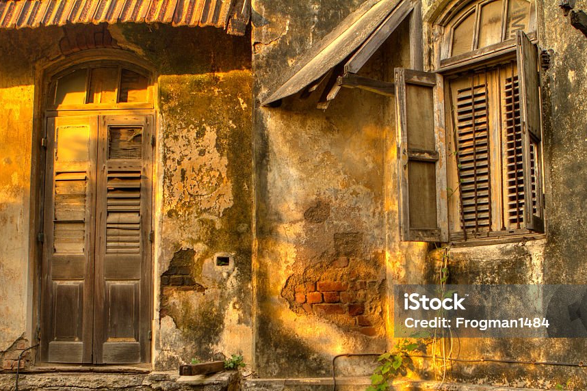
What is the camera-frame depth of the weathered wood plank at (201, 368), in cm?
565.2
